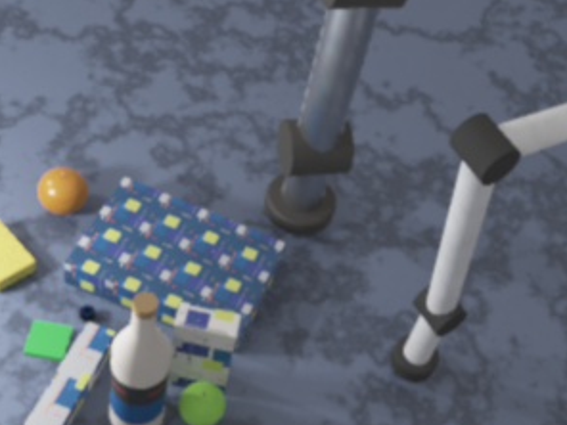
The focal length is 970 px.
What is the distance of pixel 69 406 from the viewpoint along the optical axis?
4.557ft

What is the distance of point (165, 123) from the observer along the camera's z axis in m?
1.796

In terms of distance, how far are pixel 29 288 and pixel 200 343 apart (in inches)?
13.05

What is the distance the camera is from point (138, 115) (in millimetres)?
1797

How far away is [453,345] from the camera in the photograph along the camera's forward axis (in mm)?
1589

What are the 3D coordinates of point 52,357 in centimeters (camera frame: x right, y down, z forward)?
(-33.8, 21.4, 146.4)

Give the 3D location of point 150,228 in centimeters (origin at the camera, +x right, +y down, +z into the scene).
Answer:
(-21.1, 2.7, 157.9)

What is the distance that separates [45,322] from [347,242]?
20.46 inches

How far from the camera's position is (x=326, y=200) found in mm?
1696

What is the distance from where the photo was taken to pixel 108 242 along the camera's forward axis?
1.551 m

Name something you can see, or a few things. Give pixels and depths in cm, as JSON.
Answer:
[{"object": "tile", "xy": [48, 341], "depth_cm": 147.8}, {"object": "box", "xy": [69, 385], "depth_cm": 140.9}]

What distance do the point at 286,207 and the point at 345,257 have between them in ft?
0.438

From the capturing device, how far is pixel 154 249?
5.100 ft

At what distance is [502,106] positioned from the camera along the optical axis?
6.467 ft
